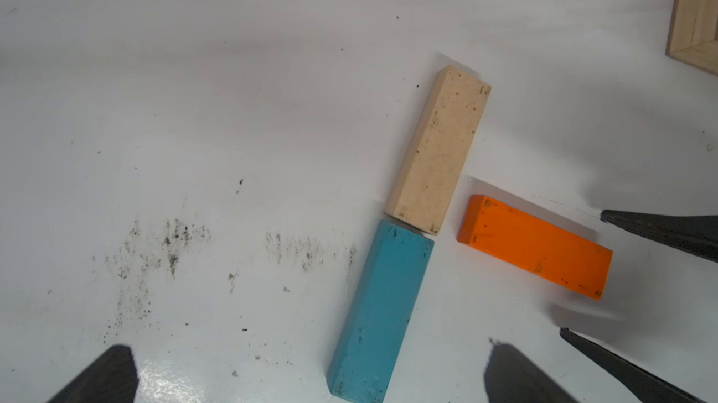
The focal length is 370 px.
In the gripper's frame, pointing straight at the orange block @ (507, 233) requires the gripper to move down.
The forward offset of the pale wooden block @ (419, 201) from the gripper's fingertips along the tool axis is 11.1 centimetres.
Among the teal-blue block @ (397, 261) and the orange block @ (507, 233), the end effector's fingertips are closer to the teal-blue block.
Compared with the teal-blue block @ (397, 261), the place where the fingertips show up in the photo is lower.
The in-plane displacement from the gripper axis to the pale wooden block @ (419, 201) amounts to 5.9 centimetres to the right and 2.5 centimetres down.
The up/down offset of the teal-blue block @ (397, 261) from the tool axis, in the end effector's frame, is 5.0 centimetres down.
